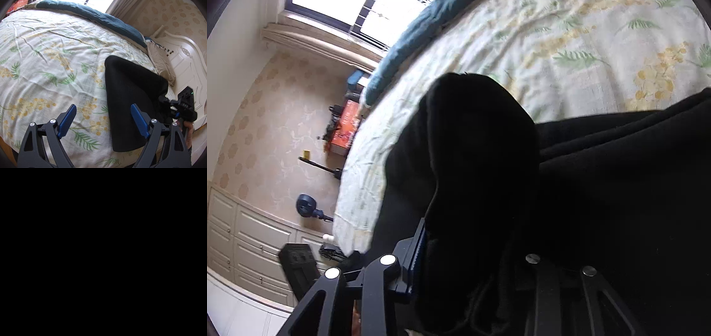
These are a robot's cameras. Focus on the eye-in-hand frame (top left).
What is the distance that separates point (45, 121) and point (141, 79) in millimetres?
234

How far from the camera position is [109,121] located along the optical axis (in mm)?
155

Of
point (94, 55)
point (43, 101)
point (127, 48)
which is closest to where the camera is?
point (43, 101)

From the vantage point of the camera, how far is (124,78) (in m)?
0.179

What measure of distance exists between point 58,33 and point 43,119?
0.935 feet

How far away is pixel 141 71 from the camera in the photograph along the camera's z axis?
0.652ft

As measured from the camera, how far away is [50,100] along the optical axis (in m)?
0.116

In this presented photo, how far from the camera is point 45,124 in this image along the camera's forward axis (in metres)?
0.061

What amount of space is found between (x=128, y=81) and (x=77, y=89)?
0.376 feet

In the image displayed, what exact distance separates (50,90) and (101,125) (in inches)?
4.61

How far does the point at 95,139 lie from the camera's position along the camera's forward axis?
0.396 feet

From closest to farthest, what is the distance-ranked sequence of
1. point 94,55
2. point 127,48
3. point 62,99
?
point 62,99, point 94,55, point 127,48

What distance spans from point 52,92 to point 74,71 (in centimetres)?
7.4

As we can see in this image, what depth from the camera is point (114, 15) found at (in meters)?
0.981

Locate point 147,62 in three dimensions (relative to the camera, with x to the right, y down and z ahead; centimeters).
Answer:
(36.8, -17.7, 57.9)

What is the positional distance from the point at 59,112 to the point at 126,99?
12.3cm

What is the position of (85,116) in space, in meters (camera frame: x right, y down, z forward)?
(-0.033, 0.060, 0.136)

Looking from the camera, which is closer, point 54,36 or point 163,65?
point 54,36

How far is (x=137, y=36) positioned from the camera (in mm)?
640

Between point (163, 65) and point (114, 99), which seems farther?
point (163, 65)

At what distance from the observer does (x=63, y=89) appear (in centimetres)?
14.1

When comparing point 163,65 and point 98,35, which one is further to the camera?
point 163,65

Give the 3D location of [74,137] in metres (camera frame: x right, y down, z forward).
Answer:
(-0.048, 0.088, 0.106)
